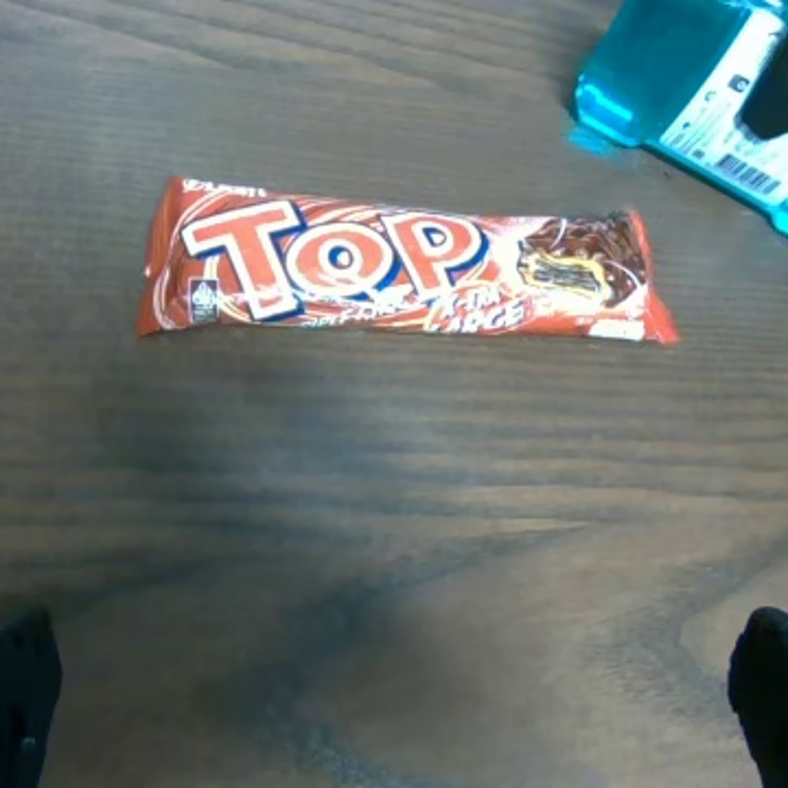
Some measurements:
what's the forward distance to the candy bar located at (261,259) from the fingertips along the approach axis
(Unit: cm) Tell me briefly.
Looks like 13.2 cm.
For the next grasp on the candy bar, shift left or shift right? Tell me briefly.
The answer is left.
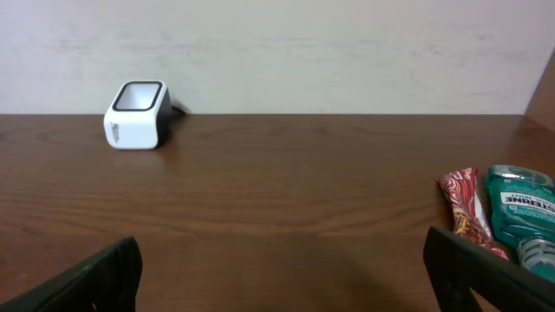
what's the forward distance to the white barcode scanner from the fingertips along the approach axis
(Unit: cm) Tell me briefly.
Looks like 36.8 cm.
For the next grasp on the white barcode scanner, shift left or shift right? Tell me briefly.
The answer is left.
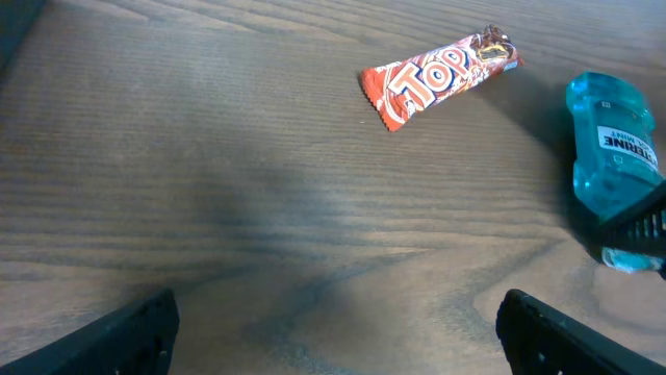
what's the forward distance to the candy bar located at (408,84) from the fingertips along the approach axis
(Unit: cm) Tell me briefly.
Looks like 18.8 cm.
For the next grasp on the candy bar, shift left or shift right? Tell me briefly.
The answer is right.
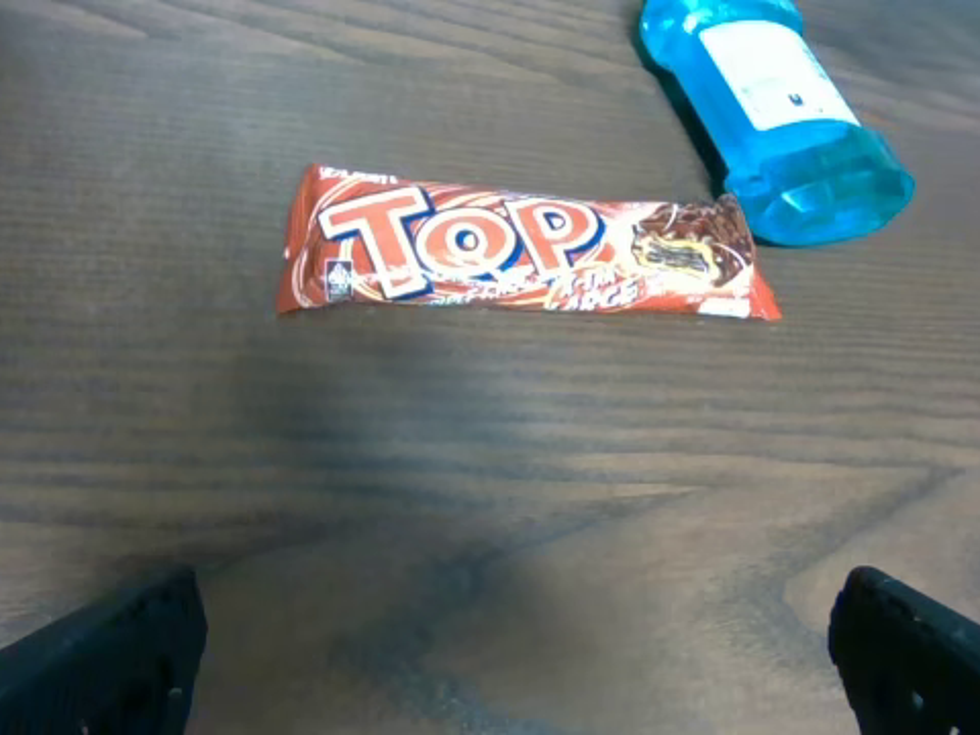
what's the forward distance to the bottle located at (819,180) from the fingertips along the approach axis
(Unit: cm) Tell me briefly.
Looks like 18.2 cm.
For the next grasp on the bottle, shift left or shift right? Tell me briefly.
The answer is right.
